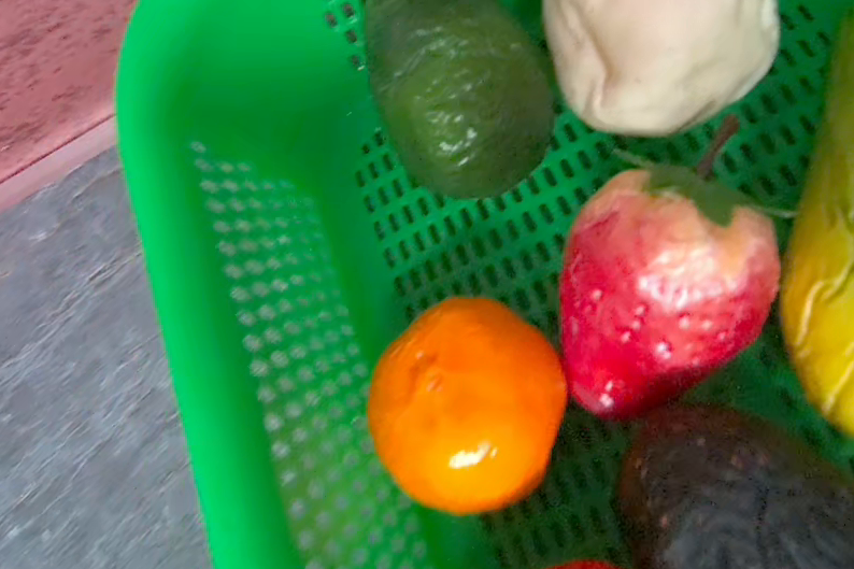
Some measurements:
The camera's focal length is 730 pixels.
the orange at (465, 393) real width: 5.6 centimetres
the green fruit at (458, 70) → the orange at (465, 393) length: 9.0 centimetres
